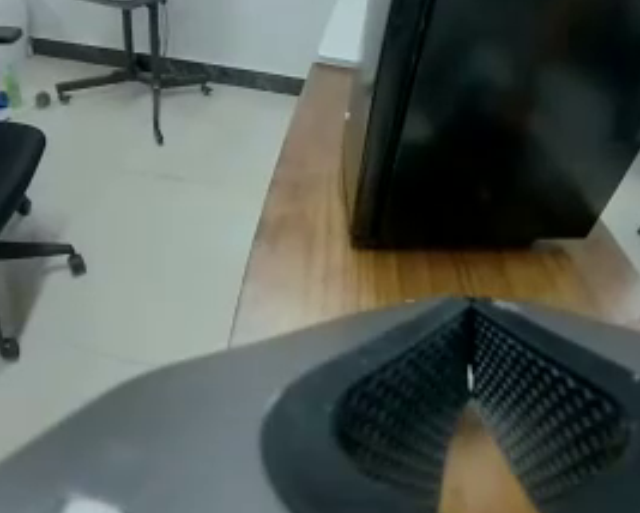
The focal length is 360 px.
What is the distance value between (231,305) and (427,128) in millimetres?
1066

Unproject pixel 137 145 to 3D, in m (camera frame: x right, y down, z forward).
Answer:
(-0.900, -0.470, 1.749)

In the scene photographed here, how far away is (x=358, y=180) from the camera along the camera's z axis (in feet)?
1.400

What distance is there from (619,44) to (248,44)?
211.4 centimetres

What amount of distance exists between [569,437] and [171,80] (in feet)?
7.583

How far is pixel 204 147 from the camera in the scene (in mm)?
1785

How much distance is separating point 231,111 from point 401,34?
6.250 ft

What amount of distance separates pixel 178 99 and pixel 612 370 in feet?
7.631

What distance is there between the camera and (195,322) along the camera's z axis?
4.113 feet

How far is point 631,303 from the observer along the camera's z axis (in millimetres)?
437

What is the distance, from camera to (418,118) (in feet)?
1.112

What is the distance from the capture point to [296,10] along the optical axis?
174.6 cm

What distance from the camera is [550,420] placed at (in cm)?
7.8

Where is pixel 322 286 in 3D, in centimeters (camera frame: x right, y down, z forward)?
(0.3, 3.6, 46.7)

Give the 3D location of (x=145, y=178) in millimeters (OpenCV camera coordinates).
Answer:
(-771, -291, 1617)

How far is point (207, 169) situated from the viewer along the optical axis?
66.62 inches

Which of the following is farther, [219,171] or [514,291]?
[219,171]

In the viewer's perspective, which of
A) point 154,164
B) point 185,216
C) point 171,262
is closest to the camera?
point 171,262

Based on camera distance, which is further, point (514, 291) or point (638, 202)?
point (638, 202)

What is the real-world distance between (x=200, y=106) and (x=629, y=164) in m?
2.104

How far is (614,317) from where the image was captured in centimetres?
42.5

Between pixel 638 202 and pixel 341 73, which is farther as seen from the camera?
pixel 638 202

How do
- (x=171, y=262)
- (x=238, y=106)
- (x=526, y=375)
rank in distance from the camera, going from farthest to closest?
(x=238, y=106) → (x=171, y=262) → (x=526, y=375)
